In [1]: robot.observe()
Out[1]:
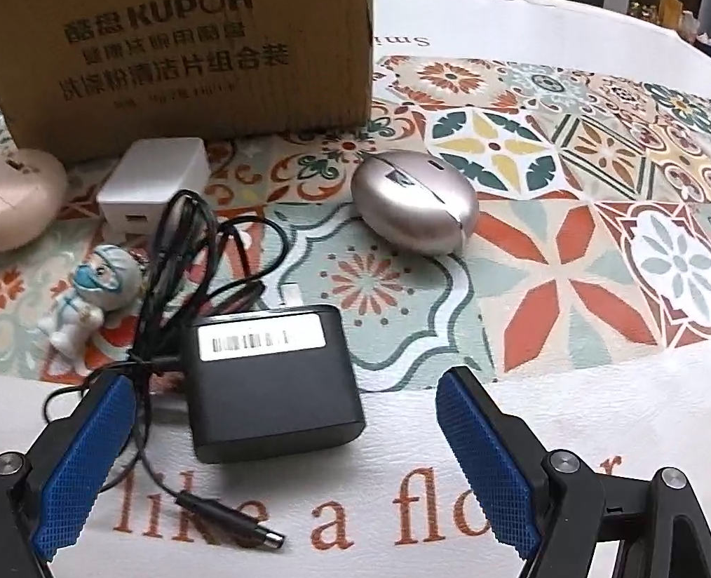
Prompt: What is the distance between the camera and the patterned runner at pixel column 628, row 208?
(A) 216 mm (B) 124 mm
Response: (A) 216 mm

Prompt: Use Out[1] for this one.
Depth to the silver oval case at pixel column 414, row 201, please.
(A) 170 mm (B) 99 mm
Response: (A) 170 mm

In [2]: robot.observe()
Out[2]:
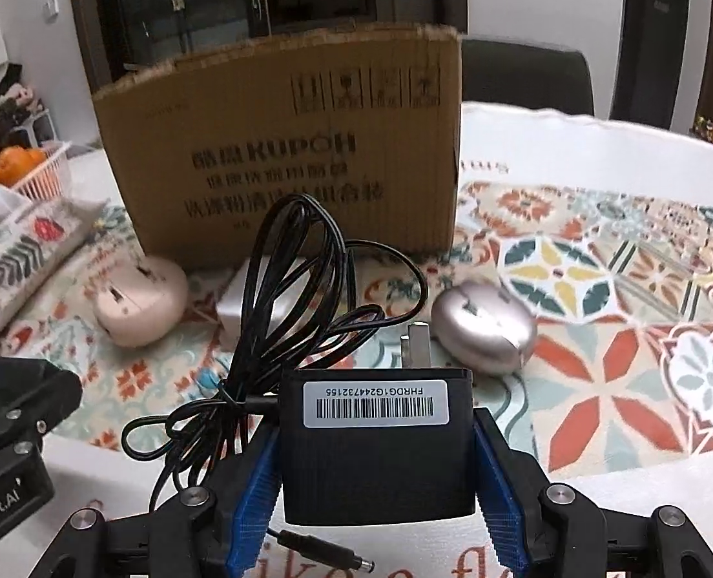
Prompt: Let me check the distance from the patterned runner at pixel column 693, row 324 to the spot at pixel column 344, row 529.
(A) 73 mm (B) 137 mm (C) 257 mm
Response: (C) 257 mm

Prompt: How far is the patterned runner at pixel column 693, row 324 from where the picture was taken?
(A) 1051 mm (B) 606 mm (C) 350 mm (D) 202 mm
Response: (D) 202 mm

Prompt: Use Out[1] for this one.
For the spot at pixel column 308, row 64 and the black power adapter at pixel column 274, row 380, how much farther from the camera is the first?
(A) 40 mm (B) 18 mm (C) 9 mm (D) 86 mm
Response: (D) 86 mm

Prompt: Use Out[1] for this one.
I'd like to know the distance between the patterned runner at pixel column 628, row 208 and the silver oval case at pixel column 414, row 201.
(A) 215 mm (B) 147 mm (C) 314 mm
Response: (B) 147 mm

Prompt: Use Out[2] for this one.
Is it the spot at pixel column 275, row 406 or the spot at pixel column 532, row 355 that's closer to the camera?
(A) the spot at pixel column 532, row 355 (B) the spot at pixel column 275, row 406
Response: (B) the spot at pixel column 275, row 406

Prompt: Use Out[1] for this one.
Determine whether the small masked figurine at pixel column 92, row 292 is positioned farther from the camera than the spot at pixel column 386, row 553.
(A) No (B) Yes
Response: (B) Yes

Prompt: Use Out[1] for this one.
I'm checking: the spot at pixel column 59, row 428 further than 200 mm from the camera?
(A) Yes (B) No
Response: (B) No

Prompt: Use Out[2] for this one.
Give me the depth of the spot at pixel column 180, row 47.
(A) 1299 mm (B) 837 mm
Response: (A) 1299 mm

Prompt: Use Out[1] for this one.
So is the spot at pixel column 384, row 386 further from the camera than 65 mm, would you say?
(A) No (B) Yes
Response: (B) Yes

